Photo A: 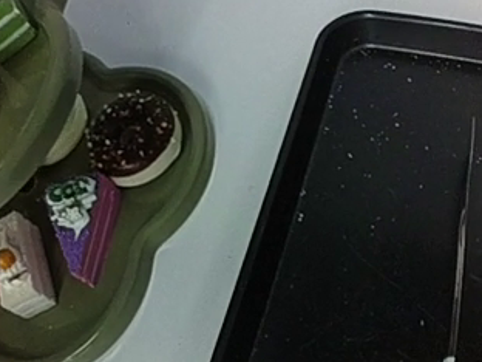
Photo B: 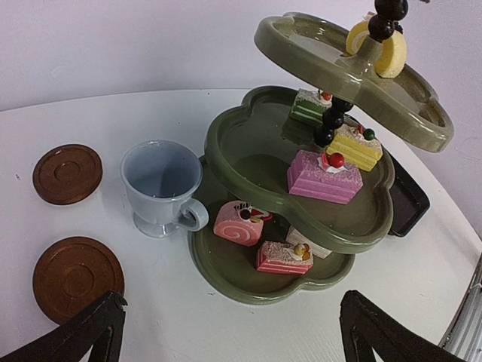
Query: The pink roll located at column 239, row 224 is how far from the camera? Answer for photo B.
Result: 30.1 cm.
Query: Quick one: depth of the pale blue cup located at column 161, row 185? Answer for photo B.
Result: 31.3 cm.
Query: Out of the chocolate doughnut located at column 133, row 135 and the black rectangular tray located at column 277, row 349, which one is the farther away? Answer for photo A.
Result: The chocolate doughnut.
